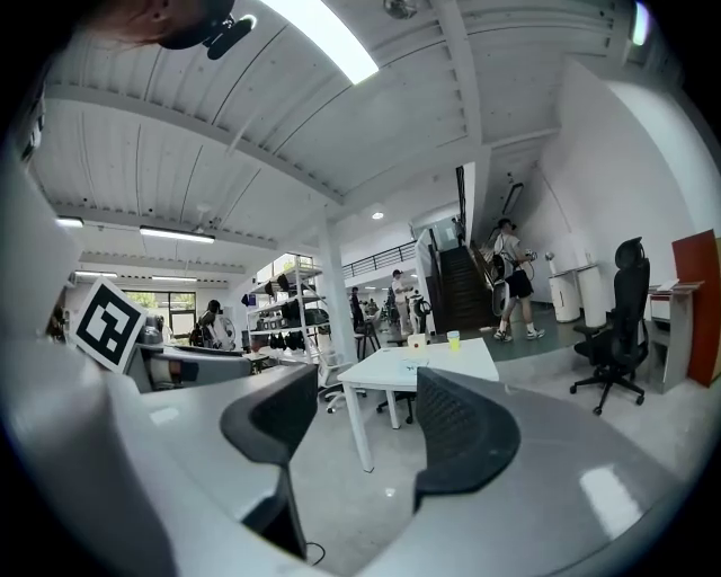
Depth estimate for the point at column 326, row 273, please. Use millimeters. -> 2493 millimeters
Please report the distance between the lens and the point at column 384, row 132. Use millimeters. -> 1444 millimeters
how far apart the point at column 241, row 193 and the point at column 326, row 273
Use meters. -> 1.664 meters
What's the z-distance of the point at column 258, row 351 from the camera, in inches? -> 94.4 inches
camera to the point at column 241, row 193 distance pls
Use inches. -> 72.4 inches
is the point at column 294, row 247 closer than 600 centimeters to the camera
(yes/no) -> Yes
